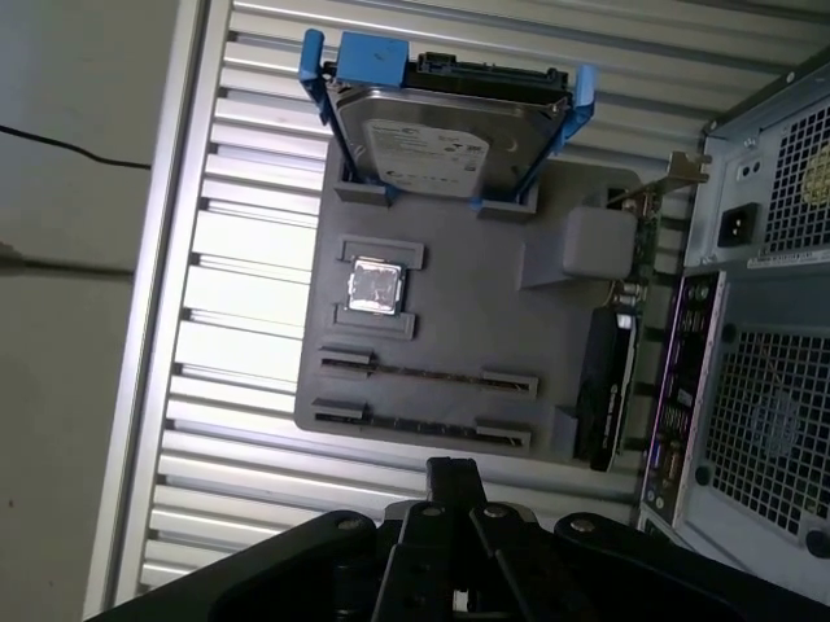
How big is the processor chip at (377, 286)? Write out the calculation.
True size ≈ 3.6 cm
Edges: (348, 282), (402, 290)
Size in the image = sqrt((402 - 348)^2 + (290 - 282)^2) = 55 px
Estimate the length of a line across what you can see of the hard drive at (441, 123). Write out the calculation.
True size ≈ 11.0 cm
Edges: (318, 105), (564, 141)
Size in the image = sqrt((564 - 318)^2 + (141 - 105)^2) = 249 px
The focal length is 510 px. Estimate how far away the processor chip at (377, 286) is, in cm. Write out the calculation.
Depth = focal length * true size / size in the image = 510 * 3.6 / 55 = 33.4 cm
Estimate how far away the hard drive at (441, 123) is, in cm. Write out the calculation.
Depth = focal length * true size / size in the image = 510 * 11.0 / 249 = 22.5 cm
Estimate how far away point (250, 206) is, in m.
0.357
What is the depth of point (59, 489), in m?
1.161
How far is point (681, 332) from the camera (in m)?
0.336
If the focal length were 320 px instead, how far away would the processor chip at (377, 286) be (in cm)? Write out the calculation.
Depth = focal length * true size / size in the image = 320 * 3.6 / 55 = 20.9 cm
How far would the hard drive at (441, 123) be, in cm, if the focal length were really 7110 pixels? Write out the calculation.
Depth = focal length * true size / size in the image = 7110 * 11.0 / 249 = 314.1 cm
